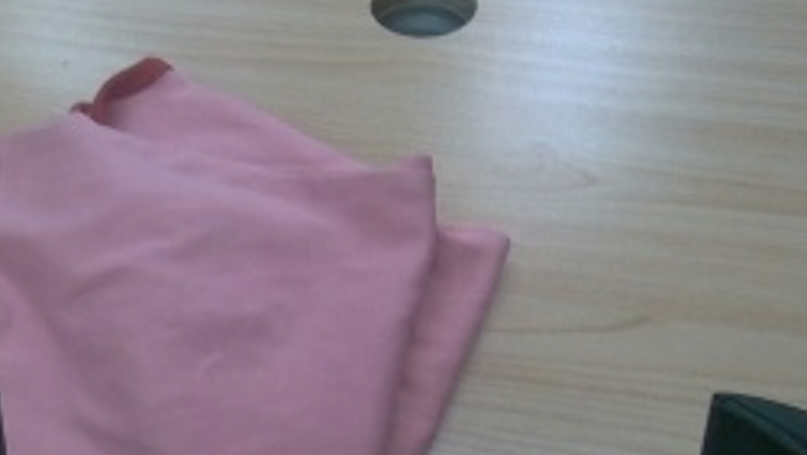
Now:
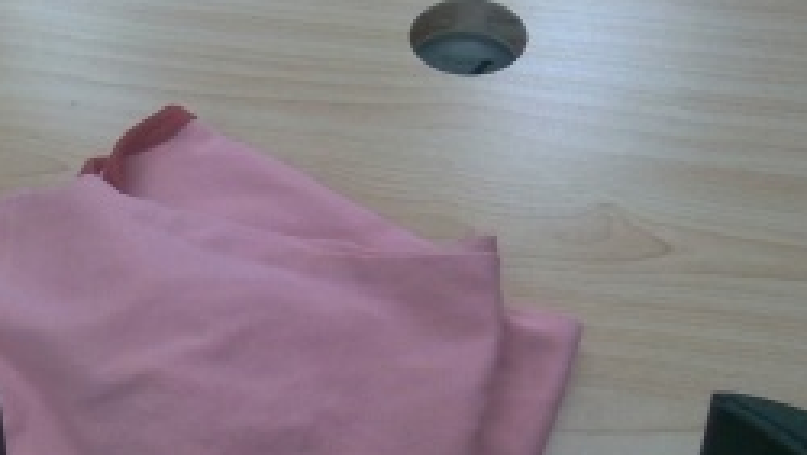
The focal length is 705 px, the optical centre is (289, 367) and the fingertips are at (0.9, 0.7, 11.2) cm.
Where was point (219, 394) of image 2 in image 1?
[182, 286]
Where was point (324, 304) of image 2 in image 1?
[279, 217]
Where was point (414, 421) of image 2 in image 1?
[353, 310]
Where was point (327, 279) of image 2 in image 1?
[283, 197]
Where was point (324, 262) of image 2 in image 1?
[281, 184]
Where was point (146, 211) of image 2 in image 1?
[125, 141]
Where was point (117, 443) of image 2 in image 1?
[91, 328]
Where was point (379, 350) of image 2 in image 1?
[325, 254]
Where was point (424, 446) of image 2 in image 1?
[360, 331]
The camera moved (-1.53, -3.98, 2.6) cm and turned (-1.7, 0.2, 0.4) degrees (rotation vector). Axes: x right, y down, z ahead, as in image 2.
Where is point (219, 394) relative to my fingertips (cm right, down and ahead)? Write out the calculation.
Match in image 1: (182, 286)
Lens distortion: small
Without the rotation = (182, 286) rotated by (1.7, -0.2, -0.4) degrees = (178, 265)
Disparity in y = 265 - 394 = -129 px
Pixels from centre = 265 - 367 = -102 px
Depth = (focal length * move down - pixels from centre * move ahead) / disparity = (705 * (-3.98) - (-102) * 2.6) / (-129) = (-2805.9 - (-265.2)) / (-129) = -2540.7 / (-129) = 19.7 cm
Right of the camera = (x - centre x) * depth / focal length = (219 - 289) * 19.7 / 705 = -2.0 cm
Down from the camera = (y - centre y) * depth / focal length = (394 - 367) * 19.7 / 705 = 0.8 cm
From the fingertips = (right, down, depth) - fingertips = (-2.0, 0.8, 19.7) - (0.9, 0.7, 11.2) = (-2.9, 0.1, 8.5) cm
Would closing now pinch that exact spot? no
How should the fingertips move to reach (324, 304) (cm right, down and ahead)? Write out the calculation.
Match in image 1: (279, 217)
Lens distortion: small
Without the rotation = (279, 217) rotated by (1.7, -0.2, -0.4) degrees = (275, 195)
Disparity in y = 195 - 304 = -109 px
Pixels from centre = 195 - 367 = -172 px
Depth = (focal length * move down - pixels from centre * move ahead) / disparity = (705 * (-3.98) - (-172) * 2.6) / (-109) = (-2805.9 - (-447.2)) / (-109) = -2358.7 / (-109) = 21.6 cm
Right of the camera = (x - centre x) * depth / focal length = (324 - 289) * 21.6 / 705 = 1.1 cm
Down from the camera = (y - centre y) * depth / focal length = (304 - 367) * 21.6 / 705 = -1.9 cm
From the fingertips = (right, down, depth) - fingertips = (1.1, -1.9, 21.6) - (0.9, 0.7, 11.2) = (0.2, -2.6, 10.4) cm
Would closing now pinch that exact spot? no
